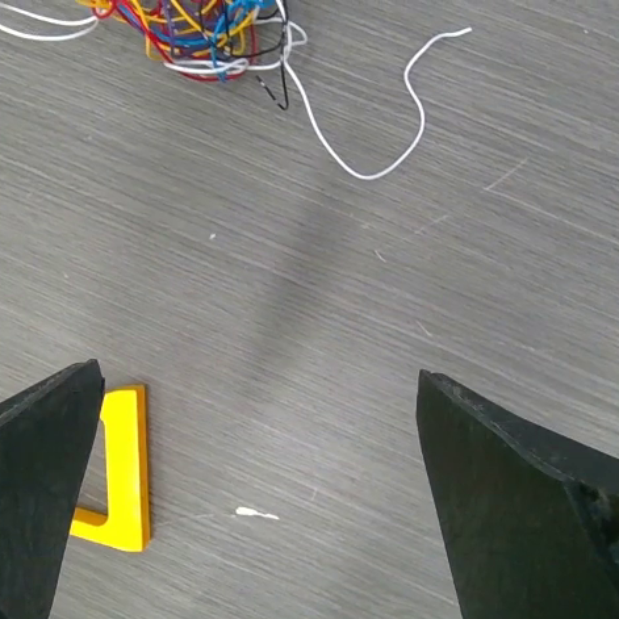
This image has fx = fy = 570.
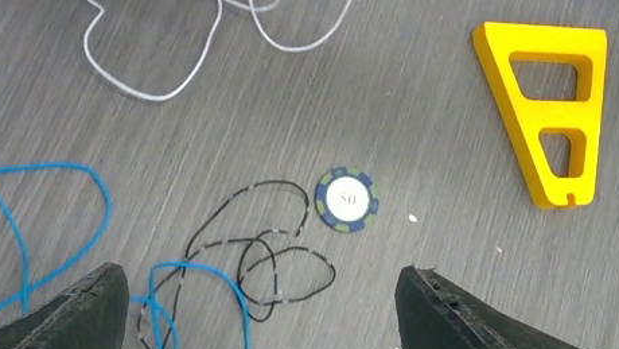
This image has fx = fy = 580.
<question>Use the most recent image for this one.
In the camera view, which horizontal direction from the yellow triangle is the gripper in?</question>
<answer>Left</answer>
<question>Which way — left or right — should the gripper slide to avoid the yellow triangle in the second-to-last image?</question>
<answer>Right</answer>
